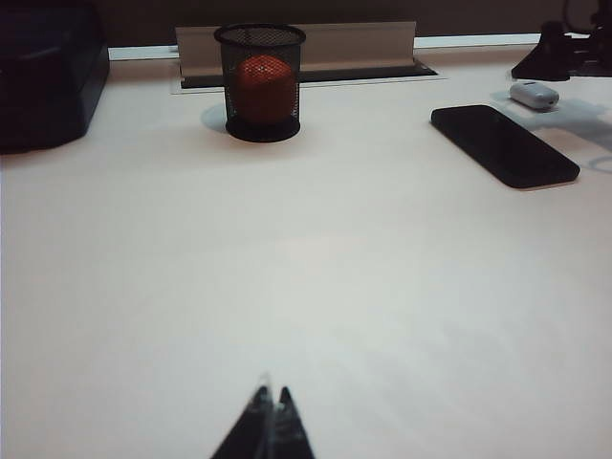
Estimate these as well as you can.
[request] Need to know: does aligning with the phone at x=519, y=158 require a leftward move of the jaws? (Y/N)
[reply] N
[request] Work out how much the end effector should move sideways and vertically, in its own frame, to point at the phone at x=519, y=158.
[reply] 20.7 centimetres right, then 6.5 centimetres down
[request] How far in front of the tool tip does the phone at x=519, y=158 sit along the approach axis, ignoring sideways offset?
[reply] 34.5 centimetres
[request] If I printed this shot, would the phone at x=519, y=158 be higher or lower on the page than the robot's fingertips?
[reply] higher
